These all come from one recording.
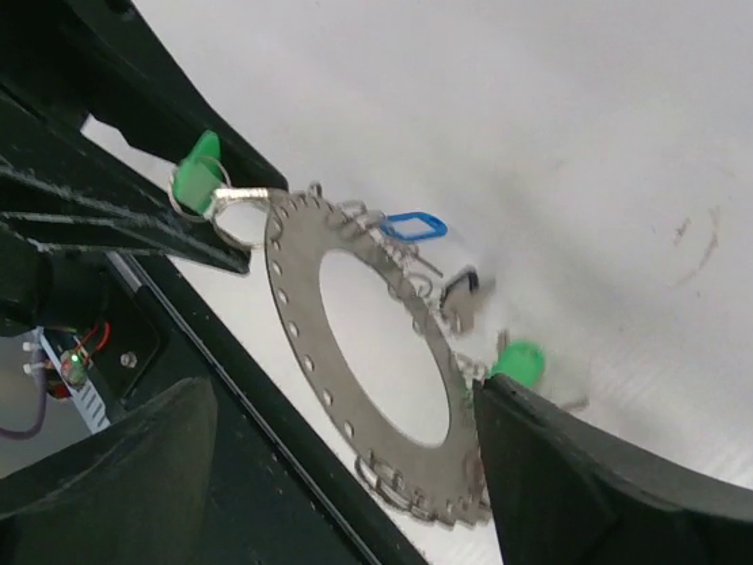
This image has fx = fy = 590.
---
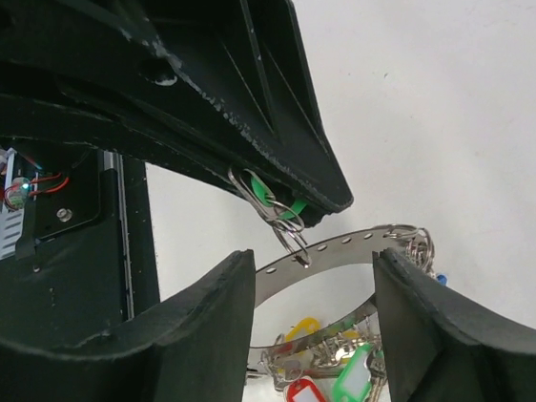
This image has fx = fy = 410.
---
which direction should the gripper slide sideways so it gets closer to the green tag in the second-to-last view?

left

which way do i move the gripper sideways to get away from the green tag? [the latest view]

left

